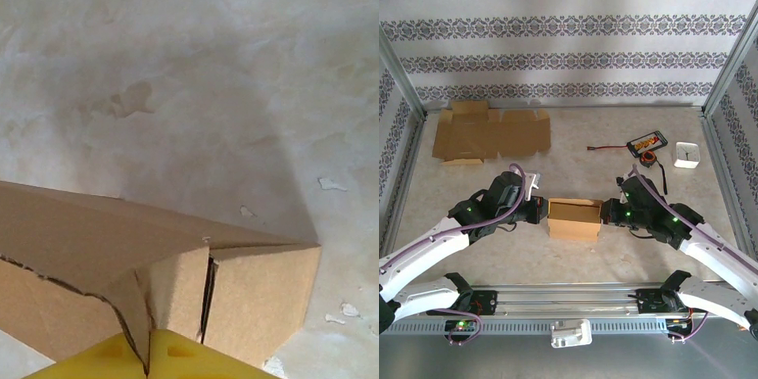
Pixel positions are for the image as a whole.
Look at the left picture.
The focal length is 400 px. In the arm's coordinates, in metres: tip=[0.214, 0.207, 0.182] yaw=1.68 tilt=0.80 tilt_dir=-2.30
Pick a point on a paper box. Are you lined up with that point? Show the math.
Paper box: at (51, 259)
Spot straight below the gripper: (218, 323)
Gap right in the image ~ -0.015 m
Gap up in the image ~ 0.023 m
Image right, in the arm's axes = (cos(yaw), sin(yaw)) = (cos(1.68), sin(1.68)) = (-0.109, 0.994)
Image up, in the arm's axes = (-sin(yaw), cos(yaw)) = (-0.994, -0.109)
Move = gap right * image right + gap up * image up = -0.015 * (-0.109, 0.994) + 0.023 * (-0.994, -0.109) = (-0.021, -0.017) m
Target = tip + move = (0.214, 0.207) + (-0.021, -0.017) = (0.193, 0.190) m
Distance to move = sqrt((-0.021)**2 + (-0.017)**2) = 0.027 m
Lined up (within 0.02 m)? 0.027 >= 0.02, so no
